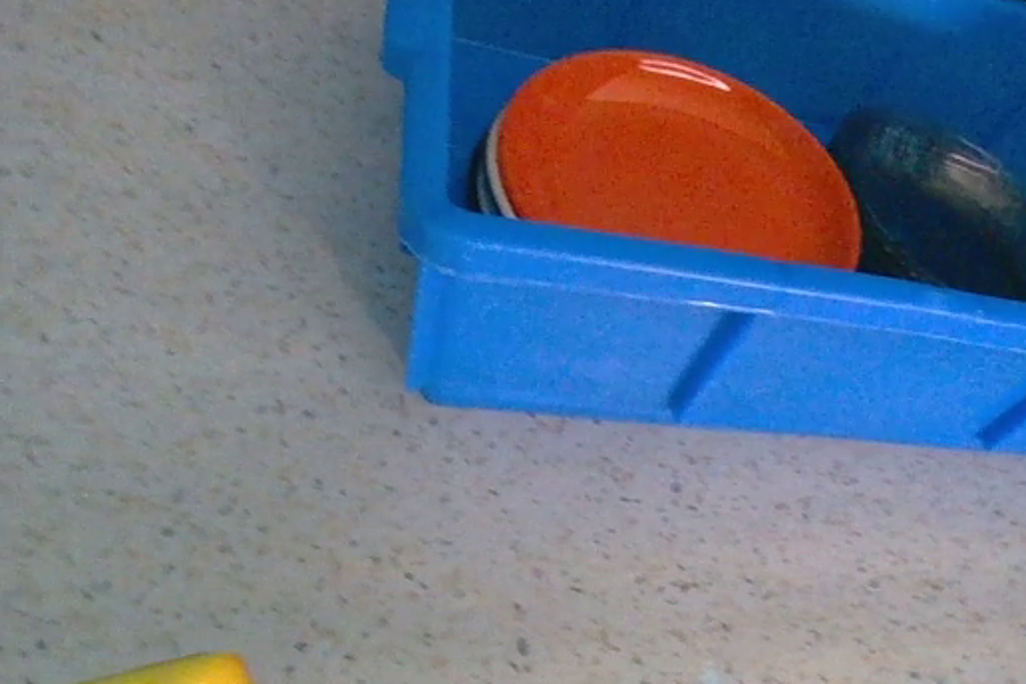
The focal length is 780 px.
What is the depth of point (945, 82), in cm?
43.5
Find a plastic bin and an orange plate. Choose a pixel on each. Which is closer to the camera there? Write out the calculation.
Plastic bin: pixel (539, 319), depth ≈ 22.9 cm
Orange plate: pixel (623, 142), depth ≈ 33.1 cm
Comparison: 22.9 < 33.1
Closer to the camera: plastic bin
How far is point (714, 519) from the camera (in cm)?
28.9
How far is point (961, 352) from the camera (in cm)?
27.1
